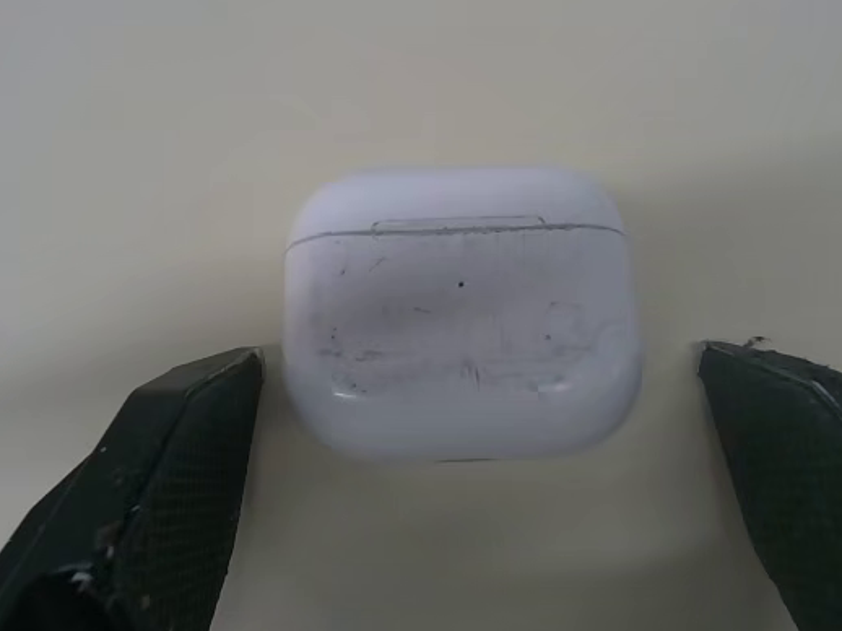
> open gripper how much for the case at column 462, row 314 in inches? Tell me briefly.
Approximately 2.0 inches.
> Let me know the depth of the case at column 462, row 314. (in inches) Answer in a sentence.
The case at column 462, row 314 sits about 3.4 inches away.
